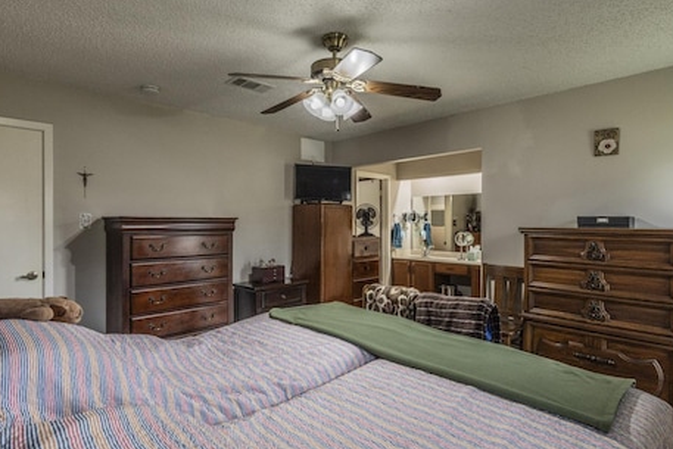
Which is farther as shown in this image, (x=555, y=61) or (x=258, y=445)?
(x=555, y=61)

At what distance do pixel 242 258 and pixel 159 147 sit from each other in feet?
4.70

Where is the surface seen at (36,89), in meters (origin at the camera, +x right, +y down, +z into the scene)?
(-2.37, -1.06, 3.04)

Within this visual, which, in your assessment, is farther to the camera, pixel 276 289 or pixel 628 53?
pixel 276 289

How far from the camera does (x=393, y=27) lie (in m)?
2.23

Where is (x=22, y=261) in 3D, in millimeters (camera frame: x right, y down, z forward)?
(-2432, 289, 2959)

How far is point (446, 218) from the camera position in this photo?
5.63 metres

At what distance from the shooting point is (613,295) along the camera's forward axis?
2525mm

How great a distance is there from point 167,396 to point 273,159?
146 inches

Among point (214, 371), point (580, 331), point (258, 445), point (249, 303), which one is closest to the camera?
point (258, 445)

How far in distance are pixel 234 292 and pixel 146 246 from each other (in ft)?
4.26

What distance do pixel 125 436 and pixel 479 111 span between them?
12.8 ft

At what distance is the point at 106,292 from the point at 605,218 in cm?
393

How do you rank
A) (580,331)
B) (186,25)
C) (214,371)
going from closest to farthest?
(214,371) → (186,25) → (580,331)

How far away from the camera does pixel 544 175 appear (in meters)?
3.42

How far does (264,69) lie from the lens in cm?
284

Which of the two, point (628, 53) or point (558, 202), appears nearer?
point (628, 53)

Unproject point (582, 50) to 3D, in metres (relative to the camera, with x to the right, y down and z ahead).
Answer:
(1.62, -1.14, 2.55)

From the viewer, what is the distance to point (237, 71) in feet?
9.58

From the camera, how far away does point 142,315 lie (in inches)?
119

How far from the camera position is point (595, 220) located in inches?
106

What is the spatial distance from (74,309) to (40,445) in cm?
101

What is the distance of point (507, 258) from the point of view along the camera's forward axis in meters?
3.63
